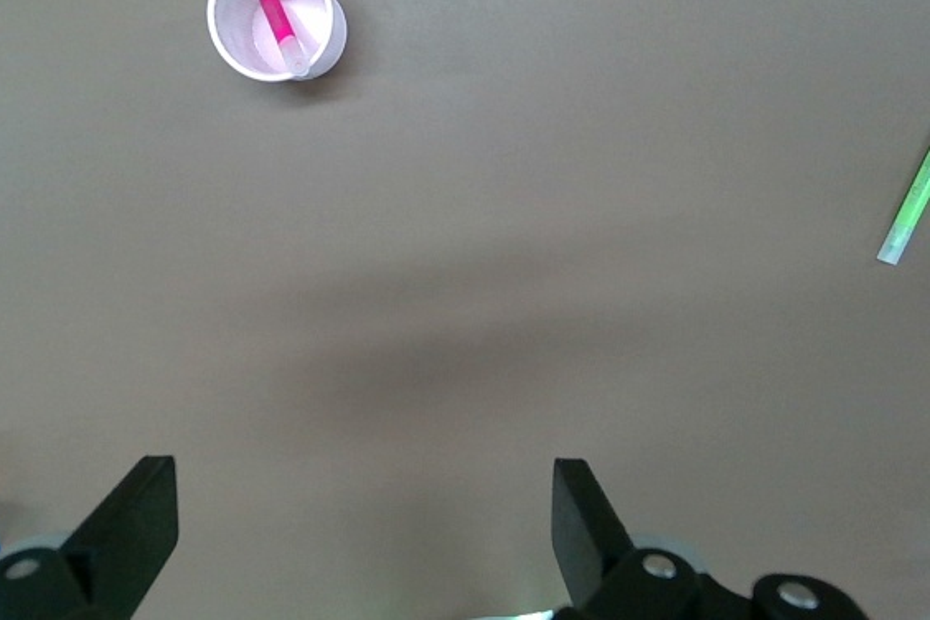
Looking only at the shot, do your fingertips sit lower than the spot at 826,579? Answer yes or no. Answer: no
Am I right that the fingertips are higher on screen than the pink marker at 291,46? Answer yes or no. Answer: no
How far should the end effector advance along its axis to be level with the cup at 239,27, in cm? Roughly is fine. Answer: 36 centimetres
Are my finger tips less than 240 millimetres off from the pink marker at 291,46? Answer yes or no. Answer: no
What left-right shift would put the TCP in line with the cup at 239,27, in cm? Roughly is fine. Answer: left by 12 centimetres
